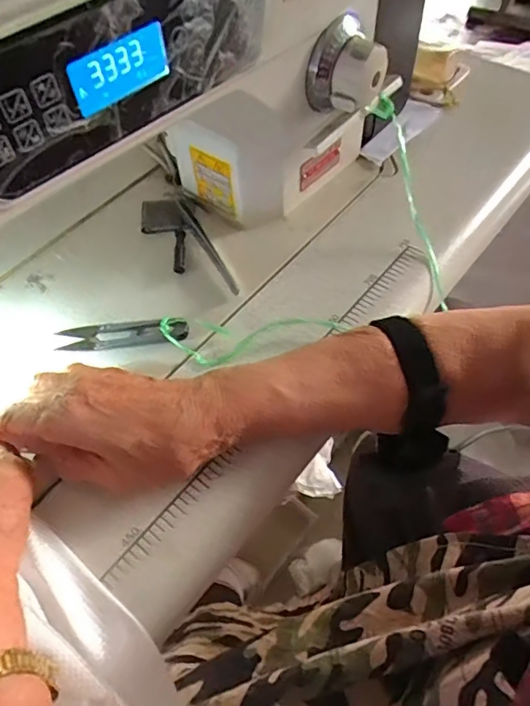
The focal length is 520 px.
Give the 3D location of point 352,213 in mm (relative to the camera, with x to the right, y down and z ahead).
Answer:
(72, -115, 425)

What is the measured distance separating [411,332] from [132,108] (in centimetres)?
20.7

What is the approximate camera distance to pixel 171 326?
1.242 ft

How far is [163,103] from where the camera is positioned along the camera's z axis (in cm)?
28.2

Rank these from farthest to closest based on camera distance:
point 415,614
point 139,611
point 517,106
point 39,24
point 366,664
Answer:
point 517,106 > point 415,614 > point 366,664 > point 139,611 > point 39,24

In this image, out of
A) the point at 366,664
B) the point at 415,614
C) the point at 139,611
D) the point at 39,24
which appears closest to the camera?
the point at 39,24

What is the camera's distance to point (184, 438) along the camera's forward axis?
0.29 metres

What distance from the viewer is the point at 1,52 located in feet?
0.70

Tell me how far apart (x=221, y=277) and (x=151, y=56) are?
17.1 cm

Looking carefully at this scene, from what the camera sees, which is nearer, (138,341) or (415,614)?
(138,341)

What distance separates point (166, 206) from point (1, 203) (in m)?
0.21

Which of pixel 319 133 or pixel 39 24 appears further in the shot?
pixel 319 133

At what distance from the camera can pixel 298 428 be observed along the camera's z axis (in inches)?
12.26

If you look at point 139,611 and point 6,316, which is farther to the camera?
point 6,316

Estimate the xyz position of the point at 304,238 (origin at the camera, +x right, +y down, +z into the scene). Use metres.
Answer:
(0.033, -0.095, 0.427)

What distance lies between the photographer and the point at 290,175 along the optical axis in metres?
0.41

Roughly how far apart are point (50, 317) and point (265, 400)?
0.20 metres

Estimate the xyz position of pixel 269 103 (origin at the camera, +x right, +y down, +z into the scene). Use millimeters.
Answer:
(3, -168, 348)

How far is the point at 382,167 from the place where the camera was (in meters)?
0.46

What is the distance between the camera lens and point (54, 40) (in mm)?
225

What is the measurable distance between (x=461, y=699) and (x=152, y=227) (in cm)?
40.9

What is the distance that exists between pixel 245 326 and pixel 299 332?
4.0 centimetres

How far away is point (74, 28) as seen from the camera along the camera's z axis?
0.23 metres
